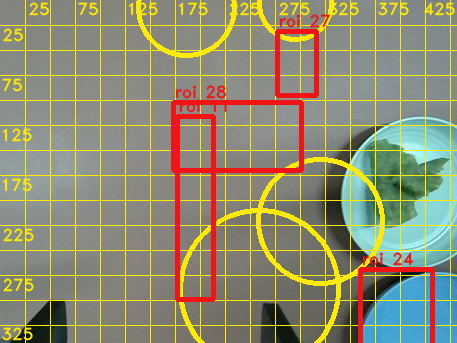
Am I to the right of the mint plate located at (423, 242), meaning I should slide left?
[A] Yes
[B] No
B
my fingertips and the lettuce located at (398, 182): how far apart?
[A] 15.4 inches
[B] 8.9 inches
A
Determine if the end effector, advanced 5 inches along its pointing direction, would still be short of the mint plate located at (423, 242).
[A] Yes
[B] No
A
